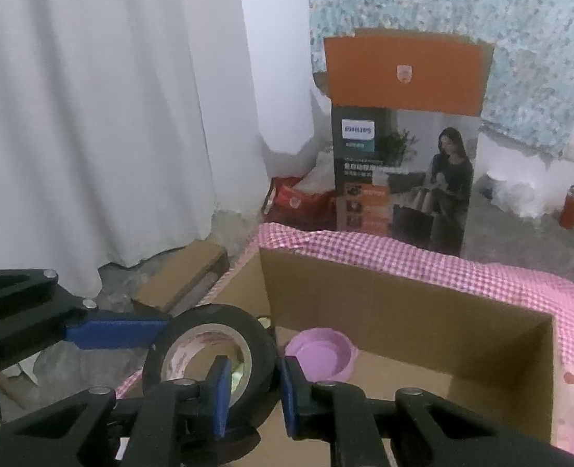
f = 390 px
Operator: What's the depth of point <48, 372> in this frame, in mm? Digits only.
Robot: 953
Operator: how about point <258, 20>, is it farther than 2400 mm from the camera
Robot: No.
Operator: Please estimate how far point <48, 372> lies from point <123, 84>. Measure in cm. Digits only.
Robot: 91.7
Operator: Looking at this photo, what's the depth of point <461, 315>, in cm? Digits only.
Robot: 32.6
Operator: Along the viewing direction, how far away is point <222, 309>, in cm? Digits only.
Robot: 15.6
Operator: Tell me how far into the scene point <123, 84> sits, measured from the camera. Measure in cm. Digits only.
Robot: 107.9
